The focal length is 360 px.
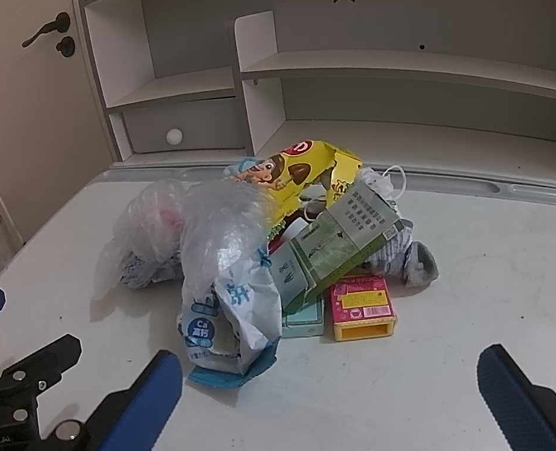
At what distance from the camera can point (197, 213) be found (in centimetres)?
23.1

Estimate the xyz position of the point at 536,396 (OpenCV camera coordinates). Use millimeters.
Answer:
(64, 43, 67)

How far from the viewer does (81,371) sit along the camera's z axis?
0.831ft

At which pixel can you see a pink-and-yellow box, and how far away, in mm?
[361, 309], 244 mm

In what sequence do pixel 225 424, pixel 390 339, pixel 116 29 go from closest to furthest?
pixel 225 424, pixel 390 339, pixel 116 29

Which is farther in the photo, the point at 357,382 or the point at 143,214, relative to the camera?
the point at 143,214

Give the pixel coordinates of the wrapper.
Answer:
[227, 320]

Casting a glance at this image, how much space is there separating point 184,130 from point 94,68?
194mm

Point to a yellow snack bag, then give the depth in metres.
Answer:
(304, 173), 0.330 metres

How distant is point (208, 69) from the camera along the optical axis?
596 mm

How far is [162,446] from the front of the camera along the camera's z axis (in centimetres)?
19.7

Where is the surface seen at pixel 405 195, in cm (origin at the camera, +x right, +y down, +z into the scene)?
(13.8, -3.5, 38.0)

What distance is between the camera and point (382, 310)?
0.240 metres

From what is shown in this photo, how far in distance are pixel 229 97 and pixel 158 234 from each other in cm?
29.0

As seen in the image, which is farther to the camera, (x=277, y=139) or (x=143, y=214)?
(x=277, y=139)

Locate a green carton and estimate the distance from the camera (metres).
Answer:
[345, 237], 0.258 metres

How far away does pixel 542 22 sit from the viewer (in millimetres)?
368

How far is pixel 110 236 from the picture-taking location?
407 mm

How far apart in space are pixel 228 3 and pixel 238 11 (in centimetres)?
2.4

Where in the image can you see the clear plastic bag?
(187, 232)

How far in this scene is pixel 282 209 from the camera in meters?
0.323

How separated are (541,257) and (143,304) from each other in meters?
0.367
